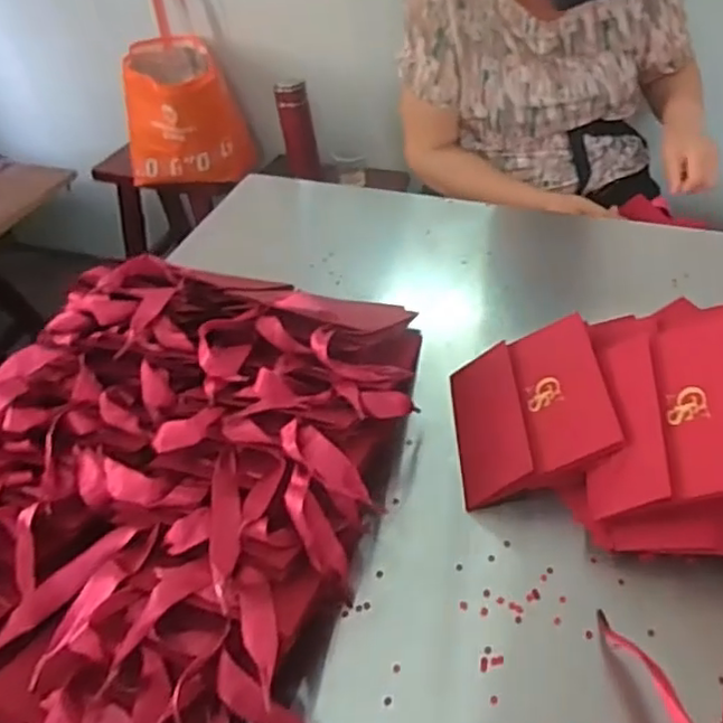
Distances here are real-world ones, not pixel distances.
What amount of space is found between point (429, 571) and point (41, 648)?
10.00 inches

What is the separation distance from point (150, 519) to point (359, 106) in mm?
1088

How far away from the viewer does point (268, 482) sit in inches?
21.58

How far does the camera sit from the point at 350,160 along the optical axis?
1.43 metres

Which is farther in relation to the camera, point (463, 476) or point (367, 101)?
point (367, 101)

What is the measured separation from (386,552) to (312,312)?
206 millimetres

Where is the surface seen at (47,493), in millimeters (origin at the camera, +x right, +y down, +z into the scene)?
(-220, 86, 566)

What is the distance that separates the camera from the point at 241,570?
512 millimetres

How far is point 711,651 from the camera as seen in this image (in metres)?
0.47

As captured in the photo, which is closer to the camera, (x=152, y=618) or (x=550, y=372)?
(x=152, y=618)

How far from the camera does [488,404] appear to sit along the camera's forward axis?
0.61m

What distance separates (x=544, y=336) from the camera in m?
0.61

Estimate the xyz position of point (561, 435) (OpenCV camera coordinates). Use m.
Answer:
(0.162, 0.055, 0.544)

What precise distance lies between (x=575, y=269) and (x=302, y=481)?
0.57 m

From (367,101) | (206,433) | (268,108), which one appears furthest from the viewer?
(268,108)

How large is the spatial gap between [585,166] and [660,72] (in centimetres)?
20.8

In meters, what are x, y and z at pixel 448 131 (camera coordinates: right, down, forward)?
(0.142, -0.374, 1.045)

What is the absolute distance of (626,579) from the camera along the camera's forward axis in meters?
0.51

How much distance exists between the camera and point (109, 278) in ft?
2.16

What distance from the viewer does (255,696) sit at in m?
0.47

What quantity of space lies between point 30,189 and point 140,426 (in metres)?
1.16

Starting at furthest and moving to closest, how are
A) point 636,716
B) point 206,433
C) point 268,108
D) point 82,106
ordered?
point 82,106 → point 268,108 → point 206,433 → point 636,716

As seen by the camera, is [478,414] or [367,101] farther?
[367,101]
